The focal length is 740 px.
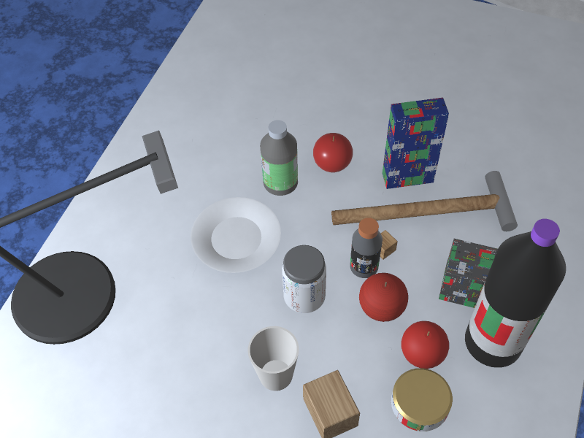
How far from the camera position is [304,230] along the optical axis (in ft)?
4.131

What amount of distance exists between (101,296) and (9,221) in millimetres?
229

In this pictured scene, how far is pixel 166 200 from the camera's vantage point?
1.301m

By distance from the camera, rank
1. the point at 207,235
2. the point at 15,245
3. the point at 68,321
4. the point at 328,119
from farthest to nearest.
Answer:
the point at 15,245 → the point at 328,119 → the point at 207,235 → the point at 68,321

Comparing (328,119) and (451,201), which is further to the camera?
(328,119)

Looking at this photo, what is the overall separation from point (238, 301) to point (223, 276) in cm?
5.3

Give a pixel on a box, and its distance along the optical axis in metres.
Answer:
(414,142), 1.208 metres

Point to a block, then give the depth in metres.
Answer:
(331, 405), 1.025 metres

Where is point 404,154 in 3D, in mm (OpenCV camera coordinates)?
(187, -107, 1230)

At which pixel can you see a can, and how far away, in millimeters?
(421, 399), 1051 millimeters

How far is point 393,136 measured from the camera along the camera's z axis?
1.193m

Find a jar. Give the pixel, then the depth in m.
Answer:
(304, 279), 1.083 m

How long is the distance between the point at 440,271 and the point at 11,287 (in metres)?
1.307

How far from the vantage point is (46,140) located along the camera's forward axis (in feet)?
7.628

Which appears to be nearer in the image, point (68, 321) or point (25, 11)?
point (68, 321)

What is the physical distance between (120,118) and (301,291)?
1.450m

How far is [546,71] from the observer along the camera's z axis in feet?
4.782

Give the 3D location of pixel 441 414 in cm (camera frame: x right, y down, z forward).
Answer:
(20.9, 27.4, 103.8)

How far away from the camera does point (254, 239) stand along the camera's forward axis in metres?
1.247

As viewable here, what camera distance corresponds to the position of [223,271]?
47.15 inches

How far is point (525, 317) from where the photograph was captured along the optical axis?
976mm
